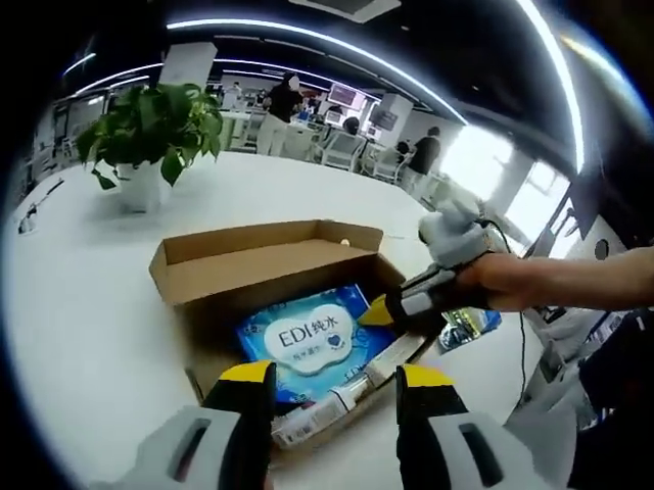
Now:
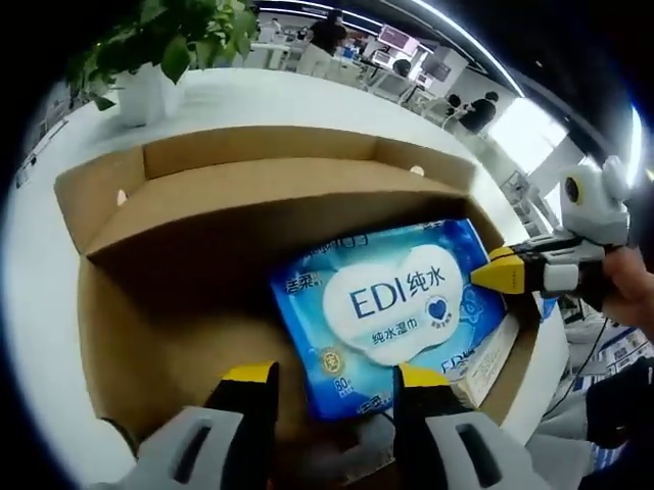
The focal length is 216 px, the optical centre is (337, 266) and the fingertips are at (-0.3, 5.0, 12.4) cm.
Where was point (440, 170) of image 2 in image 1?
[360, 239]
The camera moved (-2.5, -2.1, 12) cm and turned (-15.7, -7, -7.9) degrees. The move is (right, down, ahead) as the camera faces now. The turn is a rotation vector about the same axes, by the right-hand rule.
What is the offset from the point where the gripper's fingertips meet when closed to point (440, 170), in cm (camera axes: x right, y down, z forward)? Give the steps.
Match in image 1: (360, 239)
Lens distortion: too large to triangulate
Estimated depth ≈ 20.9 cm
Right of the camera ≈ 11.9 cm
Down from the camera ≈ -10.9 cm
From the fingertips = (right, down, depth) − fingertips = (11.9, -10.9, 20.9) − (-0.3, 5.0, 12.4) = (12.2, -15.9, 8.5) cm
Between the fingers? no
